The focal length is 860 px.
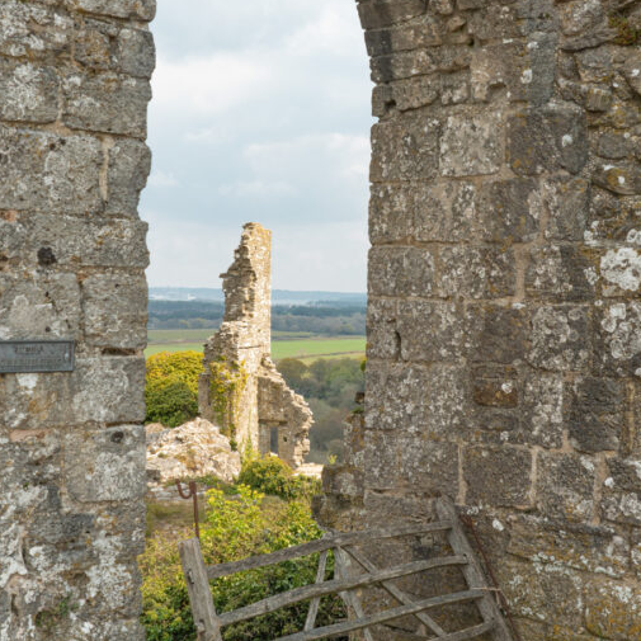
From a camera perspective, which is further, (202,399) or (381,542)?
(202,399)

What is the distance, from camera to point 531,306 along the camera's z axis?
4.33 meters

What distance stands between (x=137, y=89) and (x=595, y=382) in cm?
248

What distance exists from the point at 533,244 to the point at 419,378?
3.14ft

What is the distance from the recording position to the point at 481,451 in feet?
14.7

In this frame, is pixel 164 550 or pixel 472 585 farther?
pixel 164 550

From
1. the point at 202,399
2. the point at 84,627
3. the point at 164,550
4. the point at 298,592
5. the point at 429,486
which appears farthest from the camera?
the point at 202,399

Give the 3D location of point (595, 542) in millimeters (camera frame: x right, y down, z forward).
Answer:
(1308, 1055, 4102)

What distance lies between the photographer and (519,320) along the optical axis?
4.36 m

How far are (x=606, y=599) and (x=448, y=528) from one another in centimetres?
81

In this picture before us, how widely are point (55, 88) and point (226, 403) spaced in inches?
587

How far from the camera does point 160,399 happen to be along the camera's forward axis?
2179 centimetres

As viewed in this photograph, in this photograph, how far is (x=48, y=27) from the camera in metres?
3.01

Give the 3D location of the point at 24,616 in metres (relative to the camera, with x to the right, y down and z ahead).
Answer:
(-1.02, 1.02, 2.95)

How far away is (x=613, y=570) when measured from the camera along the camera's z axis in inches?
159

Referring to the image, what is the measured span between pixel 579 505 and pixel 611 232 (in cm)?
131

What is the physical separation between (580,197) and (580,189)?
0.04 metres

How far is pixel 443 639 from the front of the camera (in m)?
3.96

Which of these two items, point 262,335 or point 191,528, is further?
point 262,335

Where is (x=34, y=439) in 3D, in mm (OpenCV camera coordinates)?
(-1000, 418, 2990)

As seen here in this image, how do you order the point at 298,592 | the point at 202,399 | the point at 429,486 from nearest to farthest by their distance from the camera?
1. the point at 298,592
2. the point at 429,486
3. the point at 202,399

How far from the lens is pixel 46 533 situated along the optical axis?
299cm

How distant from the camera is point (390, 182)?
4.90m
